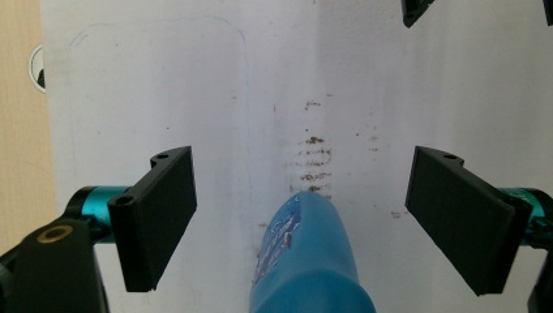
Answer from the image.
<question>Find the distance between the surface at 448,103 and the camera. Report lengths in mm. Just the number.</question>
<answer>252</answer>
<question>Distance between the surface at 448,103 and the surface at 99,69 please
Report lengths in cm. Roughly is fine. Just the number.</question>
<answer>33</answer>
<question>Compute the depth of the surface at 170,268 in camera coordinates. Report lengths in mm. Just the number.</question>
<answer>282</answer>
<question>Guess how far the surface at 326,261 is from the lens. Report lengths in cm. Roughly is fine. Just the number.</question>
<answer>13</answer>
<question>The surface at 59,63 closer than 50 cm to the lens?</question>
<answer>Yes.</answer>
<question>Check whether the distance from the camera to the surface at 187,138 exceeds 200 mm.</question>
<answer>Yes.</answer>
